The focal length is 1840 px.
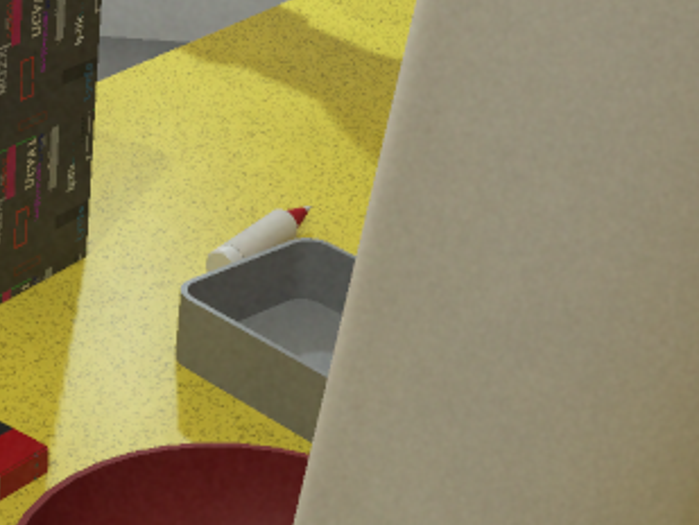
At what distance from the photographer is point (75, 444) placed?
0.773 metres

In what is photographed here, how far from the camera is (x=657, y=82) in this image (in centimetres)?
27.1

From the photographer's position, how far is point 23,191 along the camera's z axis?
0.857 m

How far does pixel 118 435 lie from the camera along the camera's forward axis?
0.783 m

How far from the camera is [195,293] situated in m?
0.845

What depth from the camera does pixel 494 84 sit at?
28.4 cm

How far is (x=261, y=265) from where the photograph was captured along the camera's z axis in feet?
2.871

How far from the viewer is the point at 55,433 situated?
30.66 inches
